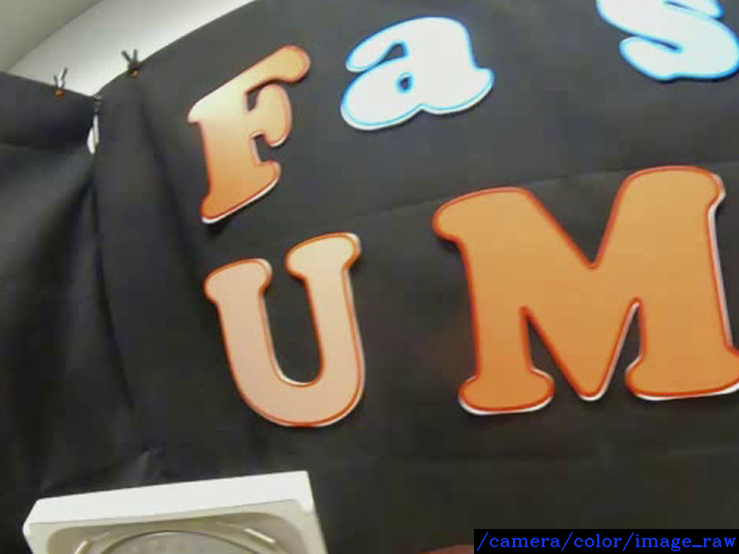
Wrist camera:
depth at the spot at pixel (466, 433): 59.5 cm
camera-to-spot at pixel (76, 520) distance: 24.5 cm
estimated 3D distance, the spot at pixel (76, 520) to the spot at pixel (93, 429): 83.1 cm
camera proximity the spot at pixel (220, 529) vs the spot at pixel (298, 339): the spot at pixel (220, 529)
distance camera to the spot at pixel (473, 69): 64.8 cm
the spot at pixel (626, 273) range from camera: 52.6 cm
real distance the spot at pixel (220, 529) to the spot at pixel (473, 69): 68.2 cm
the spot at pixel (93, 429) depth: 93.6 cm
